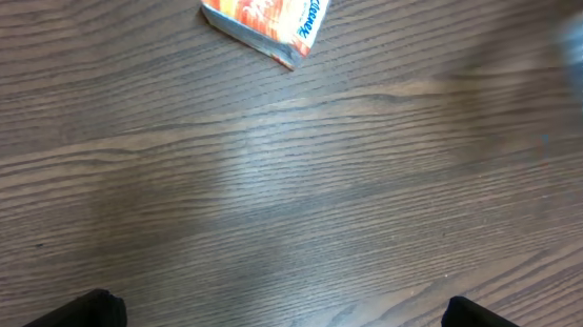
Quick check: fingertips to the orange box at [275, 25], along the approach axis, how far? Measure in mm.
Estimated 169 mm.
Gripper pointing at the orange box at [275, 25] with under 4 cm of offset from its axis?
no
